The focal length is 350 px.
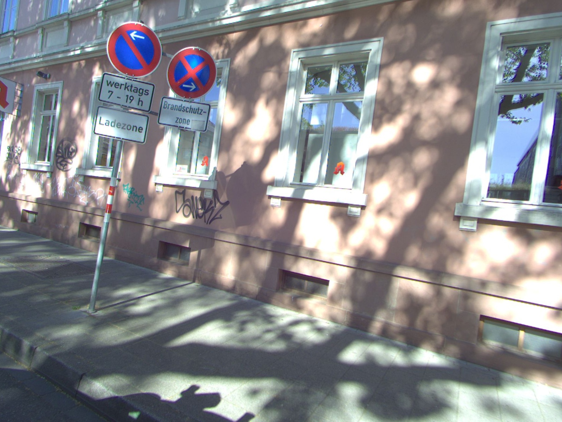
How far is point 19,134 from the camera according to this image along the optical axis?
901 cm

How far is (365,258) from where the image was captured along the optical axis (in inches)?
175

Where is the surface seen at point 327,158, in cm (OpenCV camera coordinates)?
(66, -72, 500)

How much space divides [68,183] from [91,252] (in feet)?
6.10

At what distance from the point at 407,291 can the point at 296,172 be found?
2.32m

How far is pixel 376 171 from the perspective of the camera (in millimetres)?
4485

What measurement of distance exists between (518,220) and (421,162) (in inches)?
45.9

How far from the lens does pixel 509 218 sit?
374 centimetres

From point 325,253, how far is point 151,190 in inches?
144

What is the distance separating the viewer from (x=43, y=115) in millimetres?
8822

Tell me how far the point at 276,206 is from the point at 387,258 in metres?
1.72

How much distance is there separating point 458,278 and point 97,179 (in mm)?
6891

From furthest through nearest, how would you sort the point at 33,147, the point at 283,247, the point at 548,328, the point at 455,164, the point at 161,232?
the point at 33,147 → the point at 161,232 → the point at 283,247 → the point at 455,164 → the point at 548,328

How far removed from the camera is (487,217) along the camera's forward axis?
12.6 ft

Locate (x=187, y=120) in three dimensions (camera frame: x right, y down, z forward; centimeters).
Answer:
(-106, -99, 393)

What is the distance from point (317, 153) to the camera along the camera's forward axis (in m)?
5.59

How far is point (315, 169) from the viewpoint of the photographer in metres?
5.57

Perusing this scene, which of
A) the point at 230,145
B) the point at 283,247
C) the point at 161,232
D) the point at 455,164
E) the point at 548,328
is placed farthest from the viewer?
the point at 161,232

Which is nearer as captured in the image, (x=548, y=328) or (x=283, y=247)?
(x=548, y=328)

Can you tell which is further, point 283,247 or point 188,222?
point 188,222

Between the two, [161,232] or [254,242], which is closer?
[254,242]

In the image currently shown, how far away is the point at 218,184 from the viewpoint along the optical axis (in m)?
5.71

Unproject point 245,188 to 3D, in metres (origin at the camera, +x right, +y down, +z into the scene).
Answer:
(-0.56, -0.33, 5.44)
